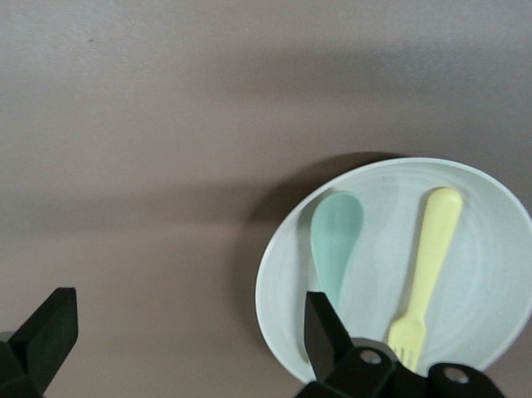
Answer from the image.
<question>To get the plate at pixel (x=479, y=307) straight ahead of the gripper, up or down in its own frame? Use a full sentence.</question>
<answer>For pointing at the plate at pixel (x=479, y=307), the required vertical shift in the tool frame is down.</answer>
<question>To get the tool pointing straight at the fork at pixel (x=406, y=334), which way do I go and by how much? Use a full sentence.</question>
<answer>Aligning the claw with the fork at pixel (x=406, y=334) in the gripper's own frame takes 16.1 centimeters right and 8.2 centimeters down.</answer>
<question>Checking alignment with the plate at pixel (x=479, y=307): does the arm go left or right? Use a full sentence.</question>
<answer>Relative to my fingers, the plate at pixel (x=479, y=307) is on my right.</answer>
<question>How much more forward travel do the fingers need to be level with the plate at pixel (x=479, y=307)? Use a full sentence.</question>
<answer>For the fingertips to be even with the plate at pixel (x=479, y=307), the arm must advance 13.0 centimeters.</answer>
